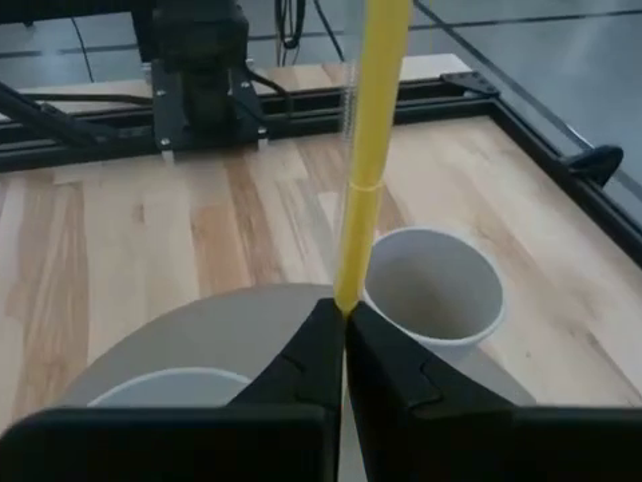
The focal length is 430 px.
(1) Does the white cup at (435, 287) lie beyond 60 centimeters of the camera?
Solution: No.
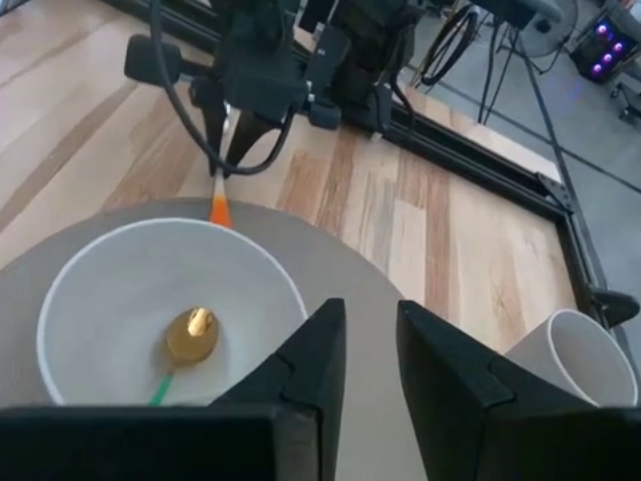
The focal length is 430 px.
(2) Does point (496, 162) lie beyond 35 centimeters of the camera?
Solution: Yes.
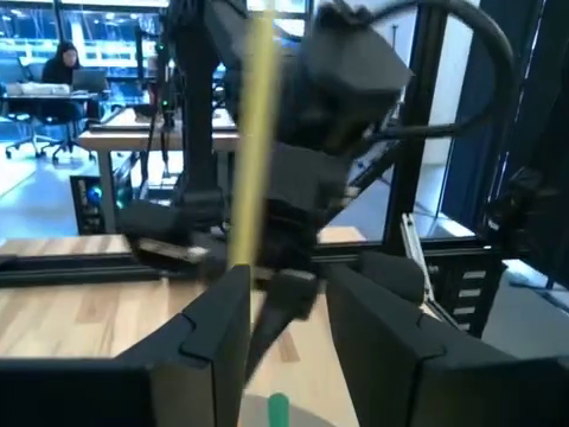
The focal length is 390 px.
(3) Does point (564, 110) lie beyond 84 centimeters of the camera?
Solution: No.
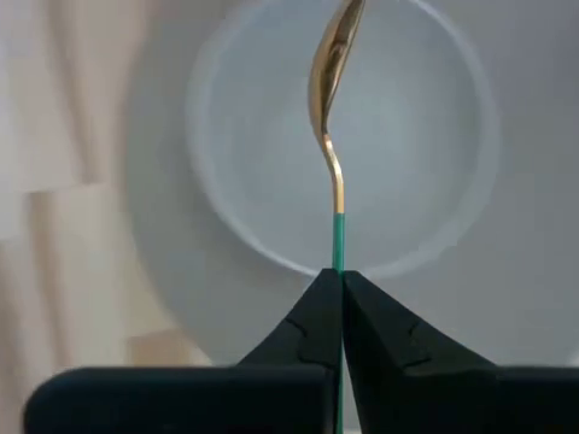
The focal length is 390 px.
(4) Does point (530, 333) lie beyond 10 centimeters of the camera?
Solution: Yes.
